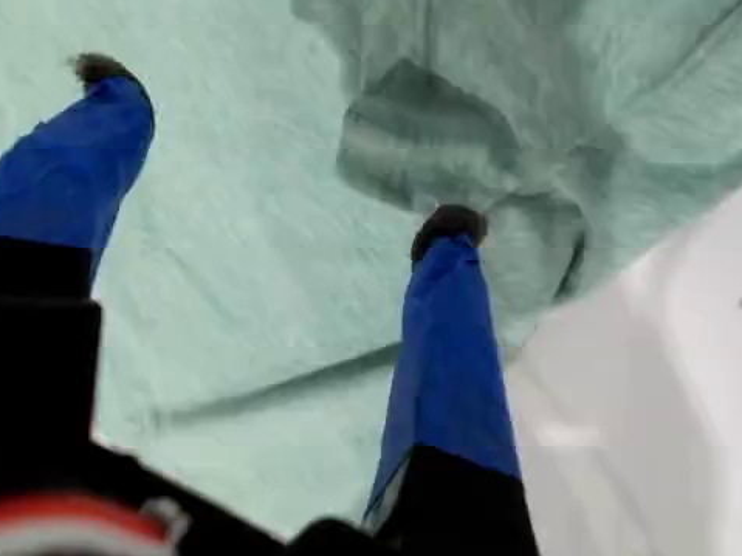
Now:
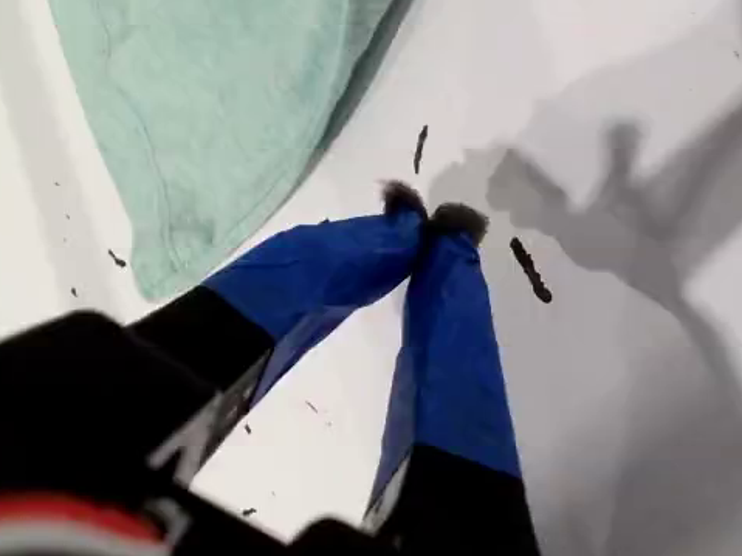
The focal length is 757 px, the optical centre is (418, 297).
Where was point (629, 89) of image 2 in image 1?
[588, 459]
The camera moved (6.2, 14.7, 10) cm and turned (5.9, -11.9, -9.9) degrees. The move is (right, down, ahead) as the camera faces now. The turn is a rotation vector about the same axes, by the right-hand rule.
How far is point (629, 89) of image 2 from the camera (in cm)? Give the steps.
Match in image 1: (588, 459)
Lens distortion: small
With the camera's turn undone = (588, 459) rotated by (-5.9, 11.9, 9.9) degrees = (730, 601)
Parallax in y = 601 - 89 = 512 px
Pixels from centre = 601 - 297 = 304 px
Depth = (focal length * move down - pixels from centre * move ahead) / parallax = (757 * 14.7 - 304 * 10) / 512 = (11127.9 - 3040) / 512 = 8087.9 / 512 = 15.8 cm
